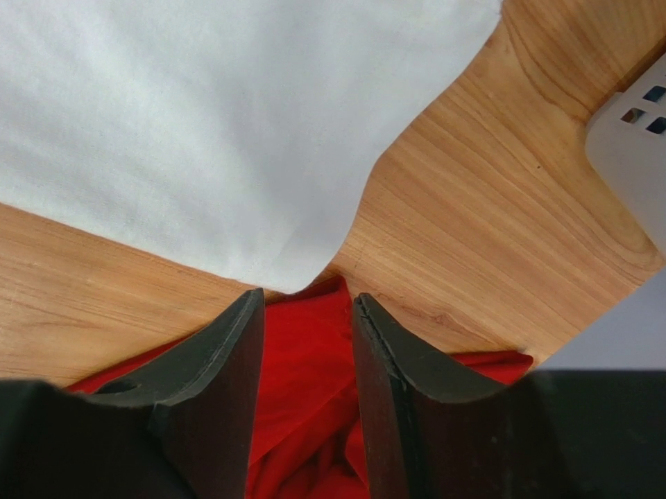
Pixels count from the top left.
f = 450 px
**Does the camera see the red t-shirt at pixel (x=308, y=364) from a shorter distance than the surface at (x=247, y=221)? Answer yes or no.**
no

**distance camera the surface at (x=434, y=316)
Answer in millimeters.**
around 266 millimeters

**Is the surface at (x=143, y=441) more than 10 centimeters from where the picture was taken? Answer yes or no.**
no

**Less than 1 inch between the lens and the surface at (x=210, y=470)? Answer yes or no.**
no

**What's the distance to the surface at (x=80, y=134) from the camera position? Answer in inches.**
around 4.9 inches

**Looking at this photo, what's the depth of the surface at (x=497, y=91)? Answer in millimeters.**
around 180 millimeters

